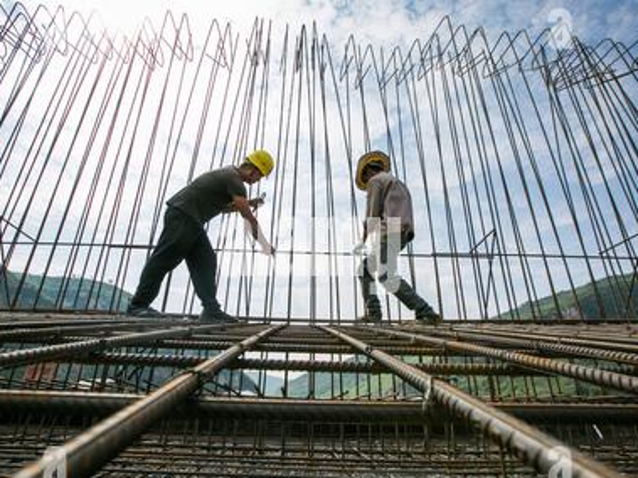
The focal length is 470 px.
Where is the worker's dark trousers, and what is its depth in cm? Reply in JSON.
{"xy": [177, 251], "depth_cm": 415.4}
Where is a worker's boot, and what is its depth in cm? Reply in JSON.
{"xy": [416, 305], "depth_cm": 434.7}
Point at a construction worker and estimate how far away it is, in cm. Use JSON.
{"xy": [196, 236], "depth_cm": 423.8}
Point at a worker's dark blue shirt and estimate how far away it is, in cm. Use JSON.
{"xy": [209, 194], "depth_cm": 437.6}
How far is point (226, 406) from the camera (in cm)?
138.9
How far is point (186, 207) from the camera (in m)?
4.242
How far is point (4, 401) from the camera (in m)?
1.296
